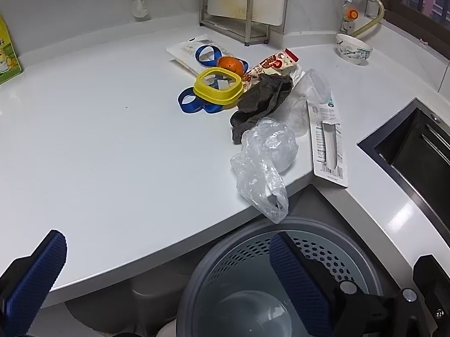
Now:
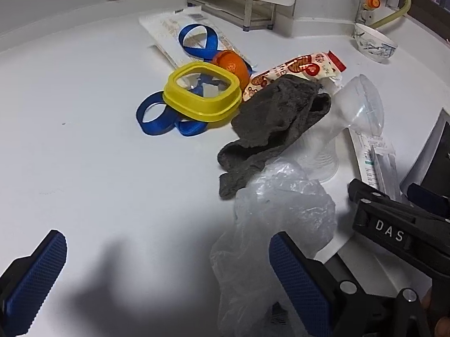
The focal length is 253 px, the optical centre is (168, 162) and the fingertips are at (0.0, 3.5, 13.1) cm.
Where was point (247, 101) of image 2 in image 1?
[246, 90]
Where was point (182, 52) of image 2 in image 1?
[199, 65]
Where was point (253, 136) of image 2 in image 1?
[249, 106]
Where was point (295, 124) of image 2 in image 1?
[272, 98]
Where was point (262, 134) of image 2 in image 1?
[254, 104]
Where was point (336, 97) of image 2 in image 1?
[298, 84]
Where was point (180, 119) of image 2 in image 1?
[205, 103]
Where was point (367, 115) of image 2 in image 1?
[314, 92]
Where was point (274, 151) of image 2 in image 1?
[262, 114]
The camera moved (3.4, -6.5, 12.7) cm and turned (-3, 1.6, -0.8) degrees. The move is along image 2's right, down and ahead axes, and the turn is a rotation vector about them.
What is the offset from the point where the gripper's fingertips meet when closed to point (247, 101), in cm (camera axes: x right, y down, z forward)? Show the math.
Same point in image 1: (246, 90)
Lens distortion: too large to triangulate
Depth by eye ≈ 22.0 cm
Right of the camera ≈ 7.3 cm
Down from the camera ≈ -5.5 cm
Offset = (right, down, depth) - fingertips = (7.3, -5.5, 22.0) - (0.0, 3.5, 13.1) = (7.3, -9.0, 8.9) cm
Is that point where the fingertips would close? no
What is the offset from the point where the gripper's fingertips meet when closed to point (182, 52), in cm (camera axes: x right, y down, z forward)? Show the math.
Same point in image 1: (199, 65)
Lens distortion: too large to triangulate
Depth by eye ≈ 28.4 cm
Right of the camera ≈ 1.7 cm
Down from the camera ≈ -13.2 cm
Offset = (right, down, depth) - fingertips = (1.7, -13.2, 28.4) - (0.0, 3.5, 13.1) = (1.7, -16.7, 15.3) cm
Is that point where the fingertips would close? no
